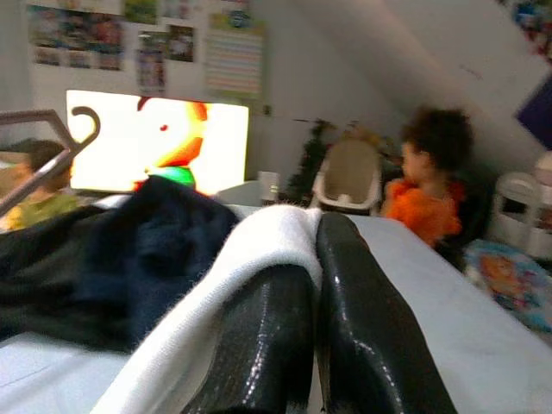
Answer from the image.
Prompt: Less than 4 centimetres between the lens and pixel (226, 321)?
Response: Nope.

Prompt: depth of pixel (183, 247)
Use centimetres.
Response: It's 37.3 centimetres away.

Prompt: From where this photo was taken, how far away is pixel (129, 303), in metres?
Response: Pixel (129, 303) sits about 0.352 metres away.

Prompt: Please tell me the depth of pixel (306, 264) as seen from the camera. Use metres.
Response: It's about 0.069 metres away.

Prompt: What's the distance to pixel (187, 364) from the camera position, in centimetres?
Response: 6.9 centimetres or so.

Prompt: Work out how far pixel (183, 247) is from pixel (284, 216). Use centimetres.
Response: About 30.5 centimetres.

